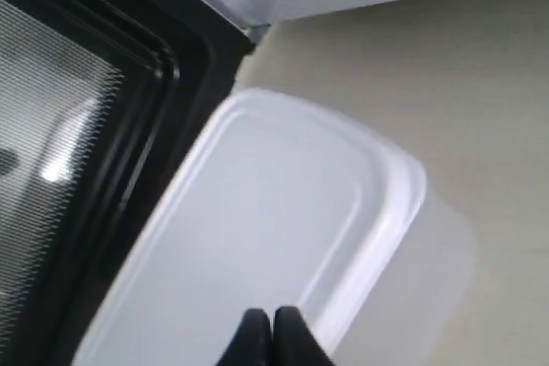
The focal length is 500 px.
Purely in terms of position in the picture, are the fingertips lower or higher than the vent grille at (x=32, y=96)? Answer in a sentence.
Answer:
The fingertips are lower in the picture.
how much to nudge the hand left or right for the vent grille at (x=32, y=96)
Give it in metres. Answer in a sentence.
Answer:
Lining my fingers up with the vent grille at (x=32, y=96) takes a sideways move of 0.134 metres left.
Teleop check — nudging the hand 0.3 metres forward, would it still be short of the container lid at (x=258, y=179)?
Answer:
No
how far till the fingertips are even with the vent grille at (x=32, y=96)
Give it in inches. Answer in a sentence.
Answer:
The remaining forward travel before the fingers are even with the vent grille at (x=32, y=96) is 7.6 inches.
